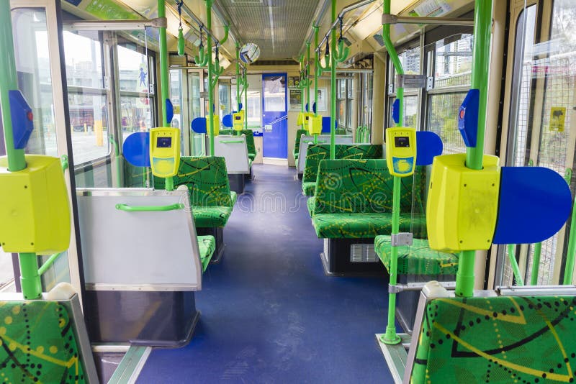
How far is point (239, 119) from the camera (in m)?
7.766
